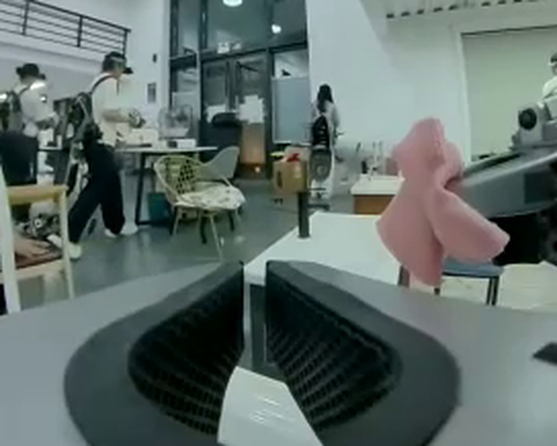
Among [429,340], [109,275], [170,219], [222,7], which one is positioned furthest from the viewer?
[222,7]

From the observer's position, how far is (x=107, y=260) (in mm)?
2278

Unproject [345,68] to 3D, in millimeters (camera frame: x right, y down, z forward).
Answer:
(1165, -2494, 4602)

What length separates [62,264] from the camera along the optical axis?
1.088m

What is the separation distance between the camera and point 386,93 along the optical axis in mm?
4549

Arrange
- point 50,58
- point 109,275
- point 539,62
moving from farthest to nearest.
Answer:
point 50,58, point 539,62, point 109,275

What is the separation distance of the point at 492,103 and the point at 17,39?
843.8 cm

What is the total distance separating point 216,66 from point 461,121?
15.821 feet

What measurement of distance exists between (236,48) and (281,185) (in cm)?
302.6

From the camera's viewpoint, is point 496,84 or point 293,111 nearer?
point 496,84

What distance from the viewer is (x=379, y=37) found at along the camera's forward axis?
431.3 cm

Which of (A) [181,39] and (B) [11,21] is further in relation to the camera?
(A) [181,39]

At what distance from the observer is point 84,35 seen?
4825mm

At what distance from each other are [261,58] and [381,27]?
2474 millimetres

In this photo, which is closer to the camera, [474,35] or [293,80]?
[474,35]

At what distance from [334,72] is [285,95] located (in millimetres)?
1167

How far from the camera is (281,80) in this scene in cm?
542.0

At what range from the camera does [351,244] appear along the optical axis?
1.161 m

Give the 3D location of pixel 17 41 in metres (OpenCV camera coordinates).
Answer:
(-4.836, -2.868, 3.782)

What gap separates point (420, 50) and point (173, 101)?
204.21 inches

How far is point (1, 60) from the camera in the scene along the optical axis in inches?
143.98

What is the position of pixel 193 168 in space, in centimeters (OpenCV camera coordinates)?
(-64.8, -39.1, 228.3)

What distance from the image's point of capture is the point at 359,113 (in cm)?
473.8
